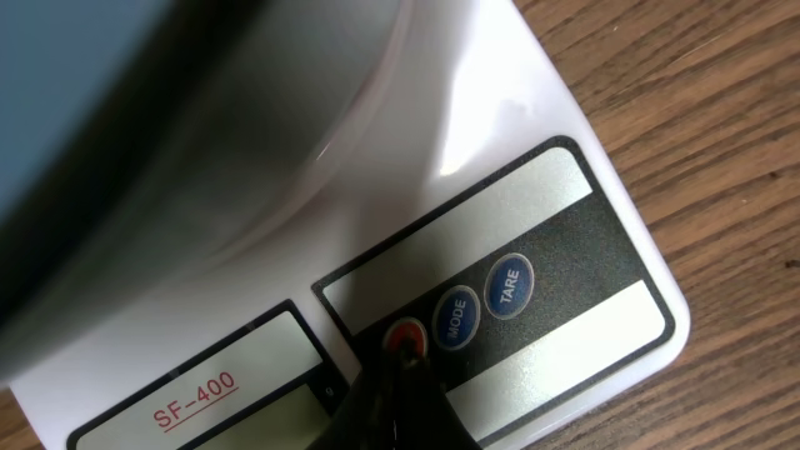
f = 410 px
- To aim straight at the white scale located at (500, 164), how far up or down in the tool frame should the gripper travel?
- Up by 4.5 cm.
- Relative to my fingertips, how far to the side is the white scale located at (500, 164)?
- Right by 2.3 cm.
- How far ahead, along the approach direction, is the white scale located at (500, 164) from the gripper fingers?
- ~1.7 cm.
